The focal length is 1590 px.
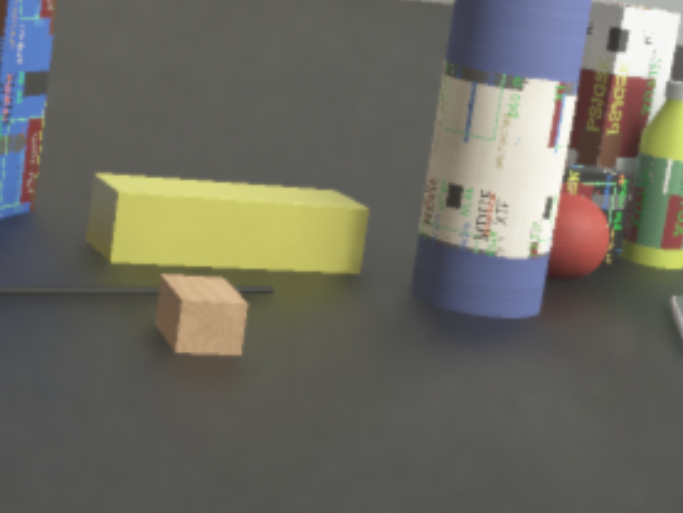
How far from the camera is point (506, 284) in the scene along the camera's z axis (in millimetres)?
1014

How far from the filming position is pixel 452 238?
1014 millimetres

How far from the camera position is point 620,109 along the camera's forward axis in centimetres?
128.8

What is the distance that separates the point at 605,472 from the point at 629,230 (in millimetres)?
577

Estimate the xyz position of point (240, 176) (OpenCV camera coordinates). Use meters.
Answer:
(-0.088, -0.071, 1.421)

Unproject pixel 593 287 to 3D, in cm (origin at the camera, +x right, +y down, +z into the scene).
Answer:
(18.5, 2.3, 115.7)

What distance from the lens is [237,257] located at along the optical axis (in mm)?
1050

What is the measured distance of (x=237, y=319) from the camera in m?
0.84

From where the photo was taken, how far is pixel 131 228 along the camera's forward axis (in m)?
1.02

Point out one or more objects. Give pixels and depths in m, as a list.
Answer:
- block (200, 314): 0.835 m
- bottle (666, 181): 1.261 m

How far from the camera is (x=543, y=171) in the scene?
1006 millimetres

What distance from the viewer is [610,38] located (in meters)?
1.27
